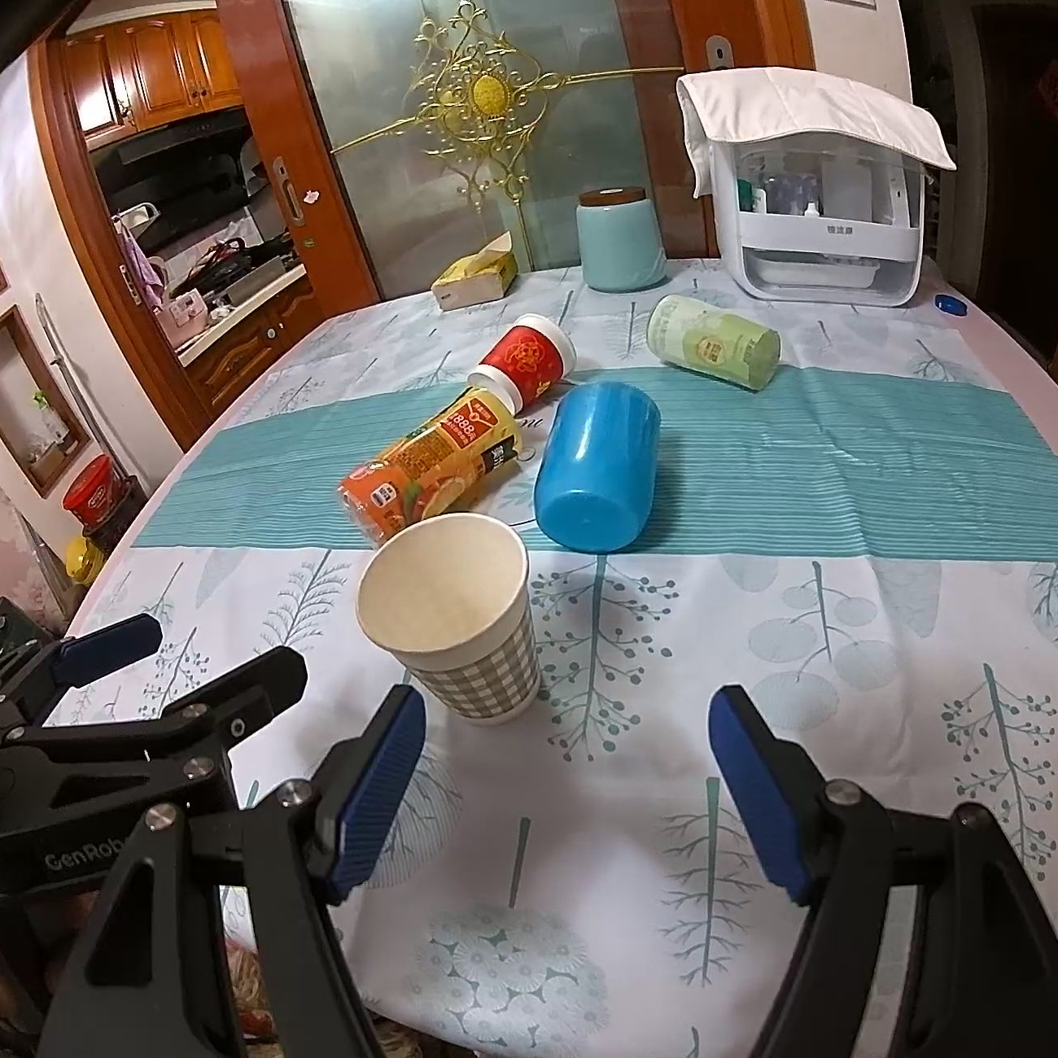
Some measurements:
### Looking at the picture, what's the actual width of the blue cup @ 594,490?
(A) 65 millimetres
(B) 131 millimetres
A

